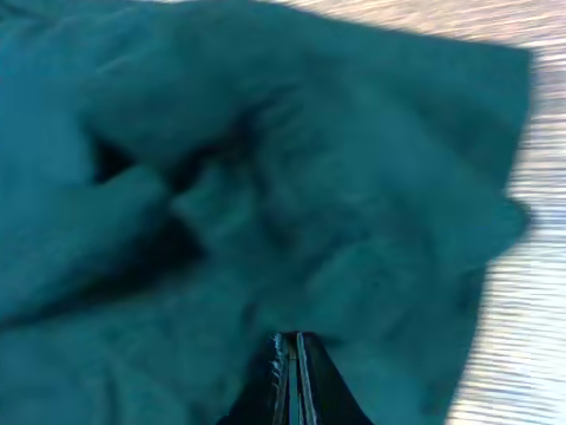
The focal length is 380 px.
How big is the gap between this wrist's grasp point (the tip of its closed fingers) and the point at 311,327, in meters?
0.05

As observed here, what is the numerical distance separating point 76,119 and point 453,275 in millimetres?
181

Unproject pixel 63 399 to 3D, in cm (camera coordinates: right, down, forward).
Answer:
(-10.3, 8.8, 18.3)

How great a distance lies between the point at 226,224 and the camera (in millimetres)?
162

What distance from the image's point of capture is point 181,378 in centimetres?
16.4

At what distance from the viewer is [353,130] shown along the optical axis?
14.7cm

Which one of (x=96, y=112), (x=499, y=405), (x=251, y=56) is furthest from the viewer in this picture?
(x=96, y=112)

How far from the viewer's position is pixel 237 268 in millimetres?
160

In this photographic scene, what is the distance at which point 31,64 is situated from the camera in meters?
0.20

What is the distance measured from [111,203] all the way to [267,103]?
0.09 m

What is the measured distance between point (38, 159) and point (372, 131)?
0.552 ft

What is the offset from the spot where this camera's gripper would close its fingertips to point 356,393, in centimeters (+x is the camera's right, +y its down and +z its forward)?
(2.3, 3.2, 4.4)

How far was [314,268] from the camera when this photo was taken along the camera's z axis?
149 millimetres

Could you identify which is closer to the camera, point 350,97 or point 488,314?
point 488,314

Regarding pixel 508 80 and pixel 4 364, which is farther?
pixel 4 364

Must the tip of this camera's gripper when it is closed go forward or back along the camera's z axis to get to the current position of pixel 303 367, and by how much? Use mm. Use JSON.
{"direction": "back", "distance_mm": 22}

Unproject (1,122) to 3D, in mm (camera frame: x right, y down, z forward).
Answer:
(-152, -49, 213)

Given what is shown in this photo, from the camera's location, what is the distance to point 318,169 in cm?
15.1

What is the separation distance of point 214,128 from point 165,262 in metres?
0.06

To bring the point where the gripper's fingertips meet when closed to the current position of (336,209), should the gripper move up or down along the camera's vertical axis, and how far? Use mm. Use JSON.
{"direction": "up", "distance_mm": 36}

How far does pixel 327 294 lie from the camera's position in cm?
14.6

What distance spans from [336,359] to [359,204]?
5.8 cm

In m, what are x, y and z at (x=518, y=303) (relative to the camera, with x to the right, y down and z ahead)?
(0.080, 0.031, 0.125)

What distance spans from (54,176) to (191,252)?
8.7 centimetres

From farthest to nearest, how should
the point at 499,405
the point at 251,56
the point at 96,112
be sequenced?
the point at 96,112
the point at 251,56
the point at 499,405

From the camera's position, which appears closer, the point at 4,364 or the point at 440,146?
the point at 440,146

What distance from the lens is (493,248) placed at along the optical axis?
0.416 feet
